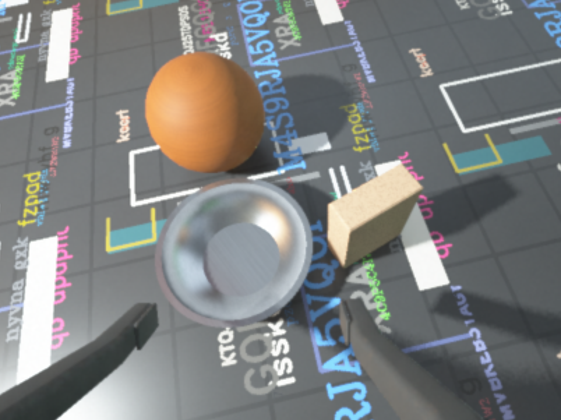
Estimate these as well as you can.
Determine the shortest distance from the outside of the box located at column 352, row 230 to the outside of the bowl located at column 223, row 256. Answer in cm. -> 0.9
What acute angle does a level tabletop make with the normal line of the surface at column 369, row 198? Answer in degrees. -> 90
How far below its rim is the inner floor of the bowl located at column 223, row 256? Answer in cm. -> 1.9
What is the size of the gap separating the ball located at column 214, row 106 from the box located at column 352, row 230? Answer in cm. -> 6.5
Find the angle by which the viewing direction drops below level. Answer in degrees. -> 63
